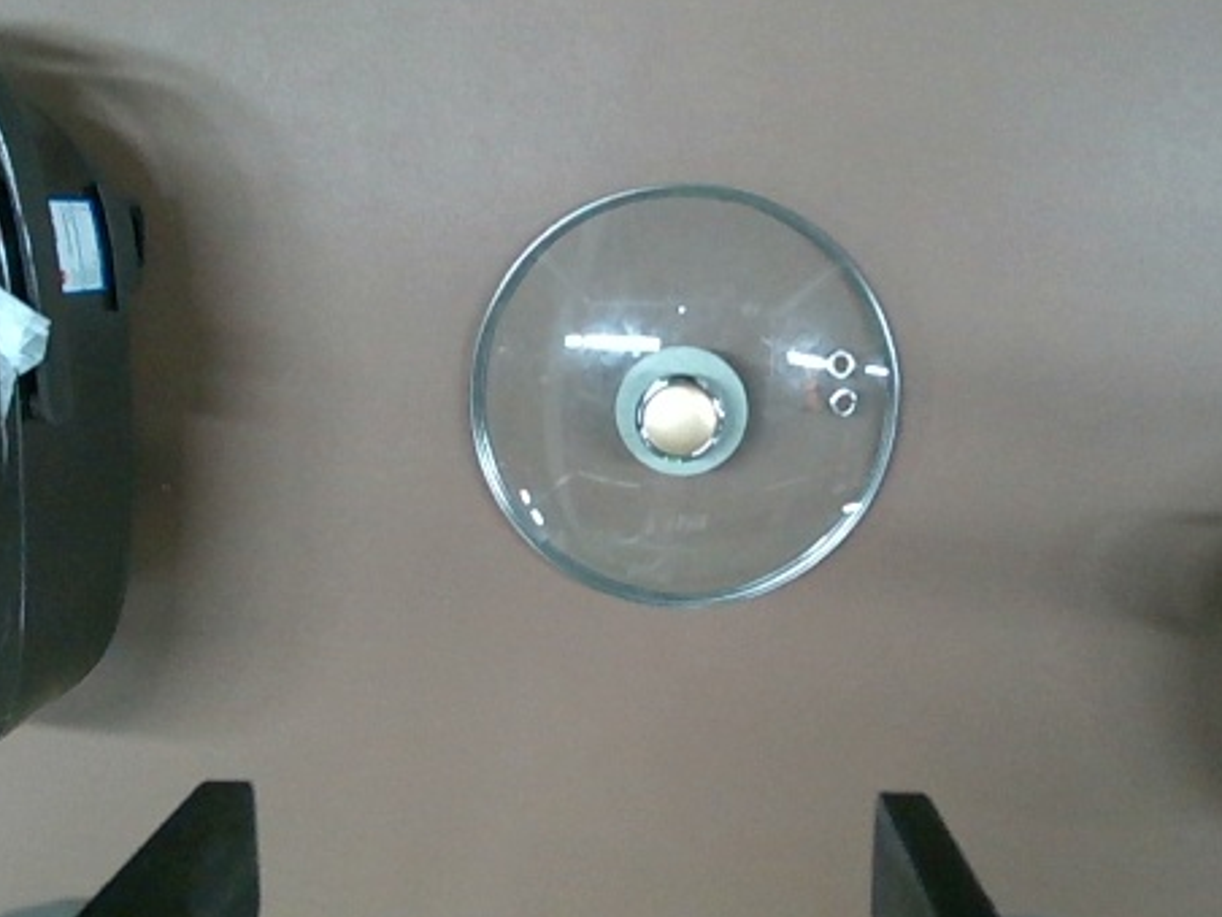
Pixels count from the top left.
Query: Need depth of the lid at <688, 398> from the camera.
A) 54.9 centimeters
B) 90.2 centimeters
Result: A)
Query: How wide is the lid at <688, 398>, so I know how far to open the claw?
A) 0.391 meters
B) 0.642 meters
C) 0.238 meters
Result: C)
